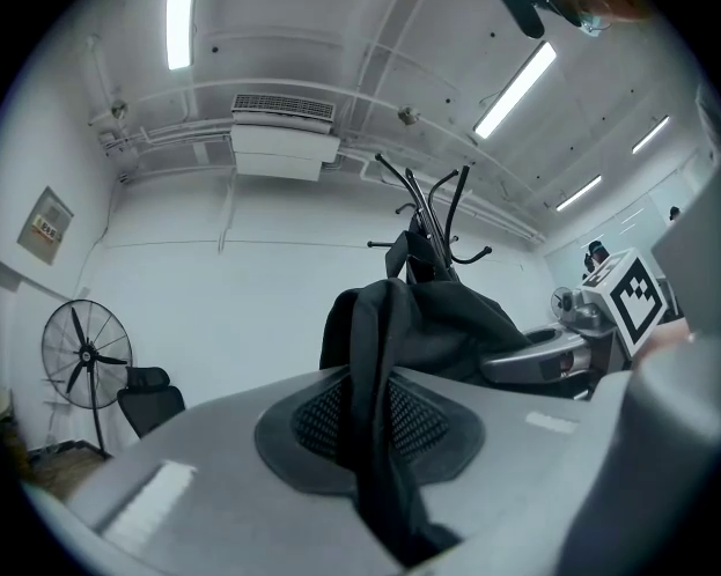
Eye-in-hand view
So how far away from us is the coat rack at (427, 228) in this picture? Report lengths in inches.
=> 17.1 in.
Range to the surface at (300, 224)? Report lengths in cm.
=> 156.1 cm.
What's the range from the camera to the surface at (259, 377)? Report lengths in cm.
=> 104.9 cm.
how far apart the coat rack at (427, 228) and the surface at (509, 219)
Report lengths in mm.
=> 3127 mm.
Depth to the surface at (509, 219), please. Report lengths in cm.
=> 227.5 cm.
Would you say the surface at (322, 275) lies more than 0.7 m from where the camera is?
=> Yes.
